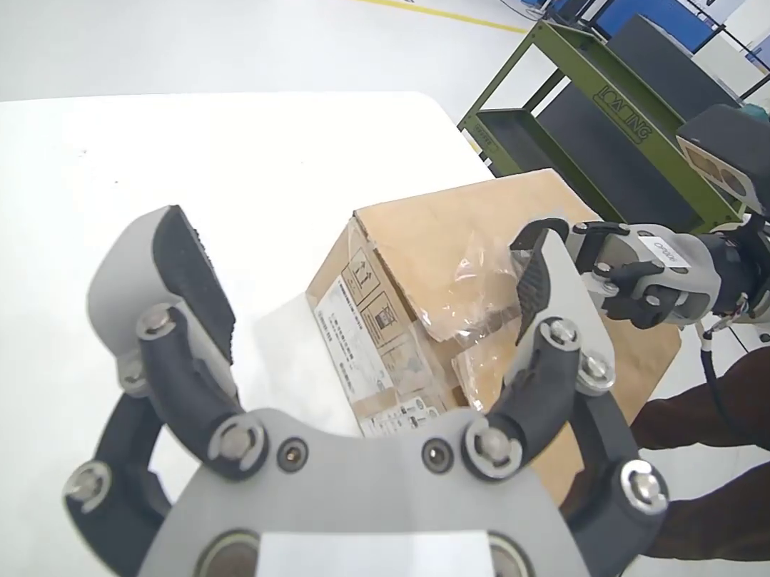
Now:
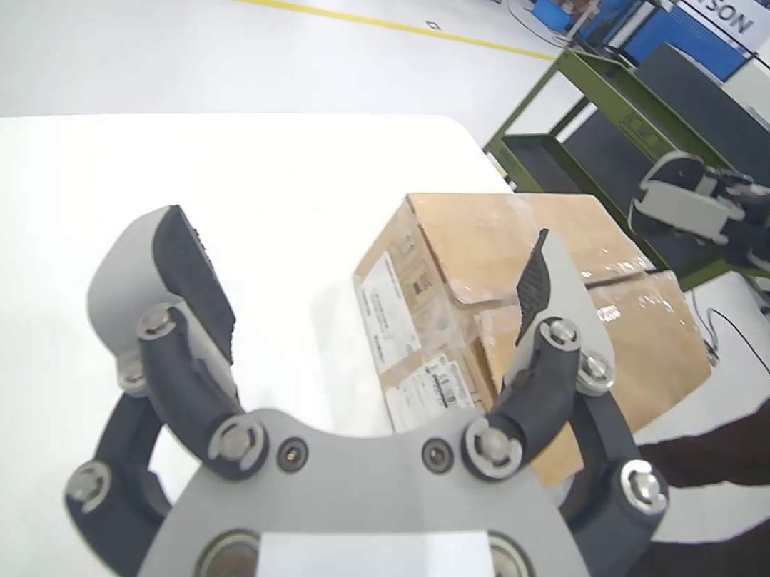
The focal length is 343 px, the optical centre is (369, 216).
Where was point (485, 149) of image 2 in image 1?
[460, 126]
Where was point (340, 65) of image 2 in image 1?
[310, 41]
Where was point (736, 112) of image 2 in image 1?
[706, 83]
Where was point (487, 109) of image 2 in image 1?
[462, 84]
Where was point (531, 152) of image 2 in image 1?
[506, 128]
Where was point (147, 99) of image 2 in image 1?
[103, 81]
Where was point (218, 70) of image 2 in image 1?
[179, 48]
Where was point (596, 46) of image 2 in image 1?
[569, 19]
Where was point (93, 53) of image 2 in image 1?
[42, 33]
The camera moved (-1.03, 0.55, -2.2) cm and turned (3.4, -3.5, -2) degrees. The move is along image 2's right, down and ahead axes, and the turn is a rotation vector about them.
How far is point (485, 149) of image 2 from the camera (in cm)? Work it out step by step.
Same point in image 1: (460, 126)
Lens distortion: small
Without the rotation = (460, 126) rotated by (-3.4, 3.5, 2) degrees = (484, 150)
Shift in x = 484 - 485 = -1 px, too small to triangulate
Depth by eye ≈ 118.6 cm
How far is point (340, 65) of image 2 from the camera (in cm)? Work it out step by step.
Same point in image 1: (310, 41)
Lens distortion: small
Without the rotation = (310, 41) rotated by (-3.4, 3.5, 2) degrees = (338, 66)
Shift in x = 338 - 340 = -2 px, too small to triangulate
Depth by eye ≈ 199.6 cm
